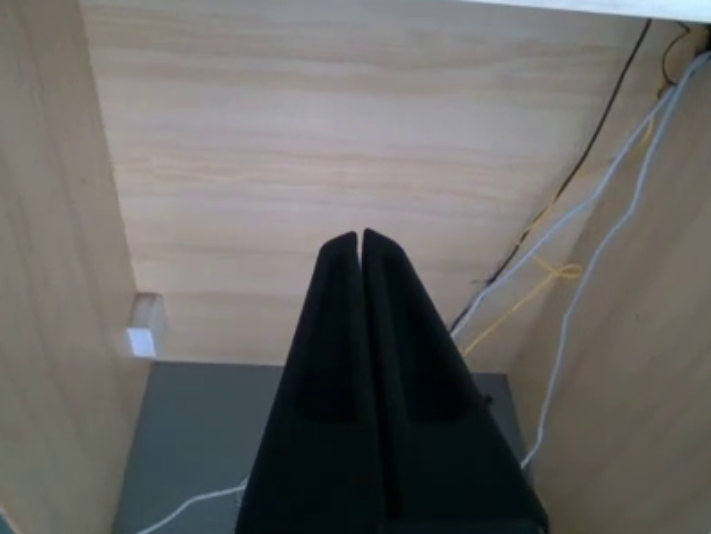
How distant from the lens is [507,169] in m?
0.878

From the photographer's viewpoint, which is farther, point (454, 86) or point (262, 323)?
point (262, 323)

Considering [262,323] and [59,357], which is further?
[262,323]

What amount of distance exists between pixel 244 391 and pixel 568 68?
76.3cm

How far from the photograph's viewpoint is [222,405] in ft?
3.582

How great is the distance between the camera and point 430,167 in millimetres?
869

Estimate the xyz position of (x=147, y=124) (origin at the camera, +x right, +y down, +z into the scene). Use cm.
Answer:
(-28.3, -19.0, 78.4)

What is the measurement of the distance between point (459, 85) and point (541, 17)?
12.1cm

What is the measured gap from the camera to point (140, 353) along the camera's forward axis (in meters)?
0.996

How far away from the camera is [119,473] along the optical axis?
95.4cm

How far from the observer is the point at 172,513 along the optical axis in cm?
97.5

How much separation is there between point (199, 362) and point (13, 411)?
57.1 centimetres

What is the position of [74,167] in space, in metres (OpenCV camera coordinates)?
(-0.340, -0.118, 0.692)

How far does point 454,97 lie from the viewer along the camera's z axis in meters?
0.796

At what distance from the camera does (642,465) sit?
0.803 meters

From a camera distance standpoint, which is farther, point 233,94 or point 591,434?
point 591,434

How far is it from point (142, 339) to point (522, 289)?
653mm

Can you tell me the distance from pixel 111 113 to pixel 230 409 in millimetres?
574

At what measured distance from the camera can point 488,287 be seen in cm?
104.5

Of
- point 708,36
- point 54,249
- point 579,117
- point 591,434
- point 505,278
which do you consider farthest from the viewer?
point 505,278

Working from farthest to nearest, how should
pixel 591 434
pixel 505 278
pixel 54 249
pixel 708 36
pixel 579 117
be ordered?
pixel 505 278 > pixel 591 434 > pixel 579 117 > pixel 708 36 > pixel 54 249

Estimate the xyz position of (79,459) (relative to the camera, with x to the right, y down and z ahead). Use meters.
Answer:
(-0.374, 0.260, 0.770)

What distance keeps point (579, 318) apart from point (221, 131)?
24.43 inches
